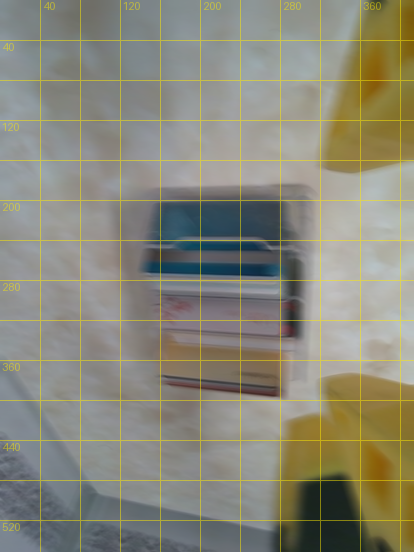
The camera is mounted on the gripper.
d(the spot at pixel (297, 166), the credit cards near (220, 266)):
8 centimetres
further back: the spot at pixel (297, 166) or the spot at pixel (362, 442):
The spot at pixel (297, 166)
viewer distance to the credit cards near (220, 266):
20 centimetres
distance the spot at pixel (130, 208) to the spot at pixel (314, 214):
13 centimetres
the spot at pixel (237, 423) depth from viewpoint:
41 centimetres
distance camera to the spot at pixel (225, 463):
48 centimetres
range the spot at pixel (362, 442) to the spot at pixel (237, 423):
37 centimetres
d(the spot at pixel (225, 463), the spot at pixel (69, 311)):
32 centimetres
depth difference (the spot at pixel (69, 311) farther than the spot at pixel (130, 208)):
9 centimetres
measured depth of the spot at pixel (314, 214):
23 centimetres
